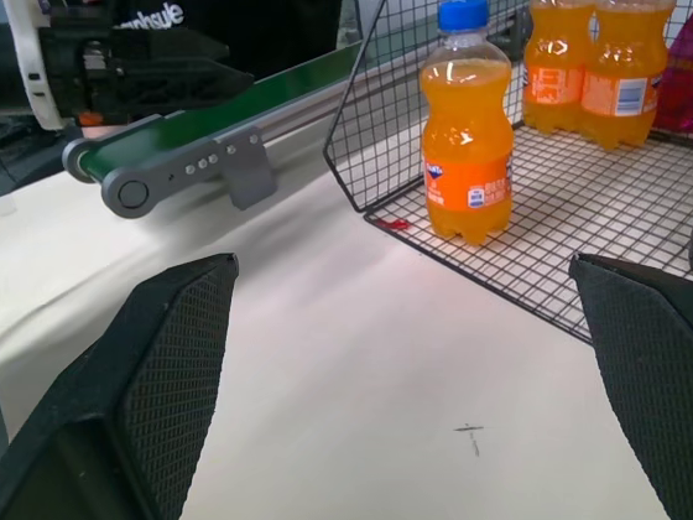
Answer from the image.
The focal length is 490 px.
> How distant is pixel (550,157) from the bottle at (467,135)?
Around 168 millimeters.
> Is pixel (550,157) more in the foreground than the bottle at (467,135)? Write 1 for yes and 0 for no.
0
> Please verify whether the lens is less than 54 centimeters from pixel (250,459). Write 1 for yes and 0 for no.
1
